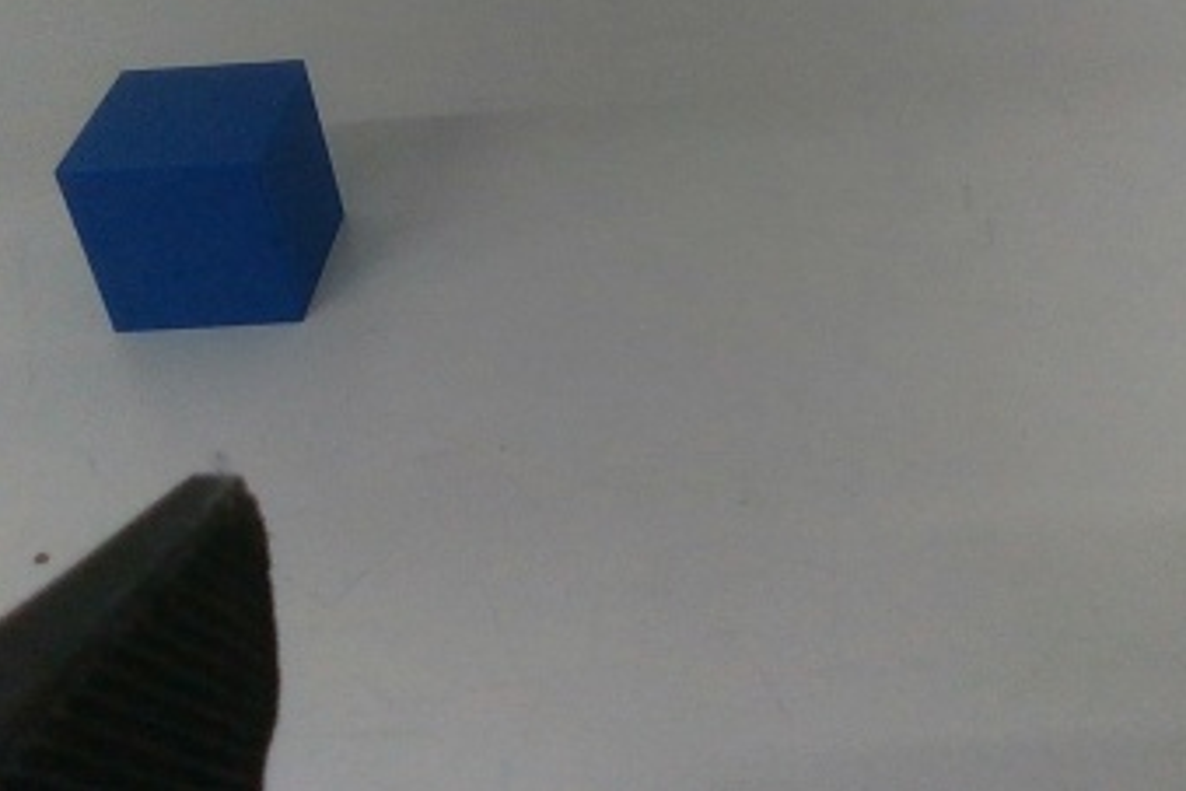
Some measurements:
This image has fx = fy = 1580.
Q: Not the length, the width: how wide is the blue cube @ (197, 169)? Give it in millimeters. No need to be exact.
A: It's about 73 millimeters across.
